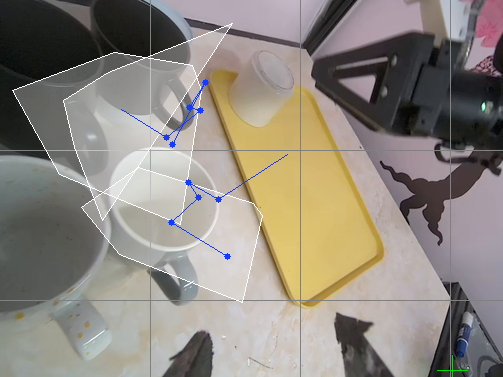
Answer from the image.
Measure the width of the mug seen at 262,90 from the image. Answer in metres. The physical width of the mug seen at 262,90 comes out to 0.083 meters.
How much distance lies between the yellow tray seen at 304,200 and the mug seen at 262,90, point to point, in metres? The distance from the yellow tray seen at 304,200 to the mug seen at 262,90 is 0.179 meters.
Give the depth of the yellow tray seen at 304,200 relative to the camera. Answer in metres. The yellow tray seen at 304,200 sits 0.453 meters from the camera.
